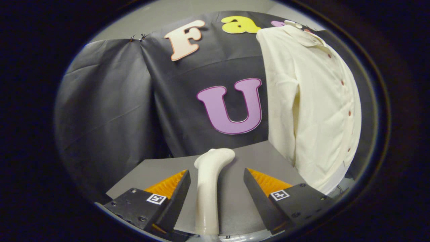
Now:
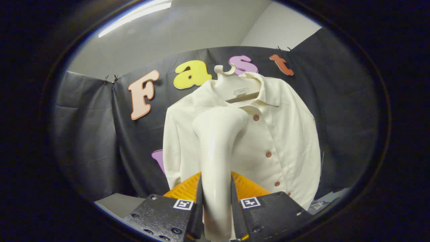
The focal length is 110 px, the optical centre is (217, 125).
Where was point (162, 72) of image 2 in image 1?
[206, 22]
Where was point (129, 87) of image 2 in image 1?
[166, 36]
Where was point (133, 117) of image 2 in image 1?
[174, 58]
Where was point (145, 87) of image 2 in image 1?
[189, 32]
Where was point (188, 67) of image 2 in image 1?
[235, 19]
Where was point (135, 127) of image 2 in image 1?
[175, 68]
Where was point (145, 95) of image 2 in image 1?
[189, 38]
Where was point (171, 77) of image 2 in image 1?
[217, 25]
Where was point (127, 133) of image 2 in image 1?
[163, 78]
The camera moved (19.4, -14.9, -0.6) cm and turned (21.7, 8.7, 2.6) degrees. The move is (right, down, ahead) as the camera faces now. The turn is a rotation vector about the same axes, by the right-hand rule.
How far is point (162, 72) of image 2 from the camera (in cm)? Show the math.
In image 1: (206, 22)
Lens distortion: too large to triangulate
Depth: about 59.9 cm
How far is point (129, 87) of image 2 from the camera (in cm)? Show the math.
In image 1: (166, 36)
Lens distortion: too large to triangulate
Depth: about 54.1 cm
